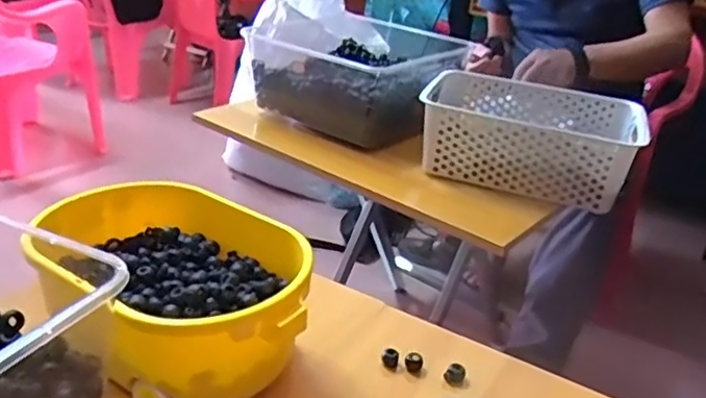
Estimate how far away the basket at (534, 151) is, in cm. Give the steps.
Edge pixels: (418, 97), (650, 140)
Real size ≈ 35.5 cm
Size in pixels = √((650 - 418)² + (140 - 97)²) = 236 px
Focal length ≈ 640 px
Distance = focal length × real size / size in pixels = 640 × 35.5 / 236 = 96.3 cm
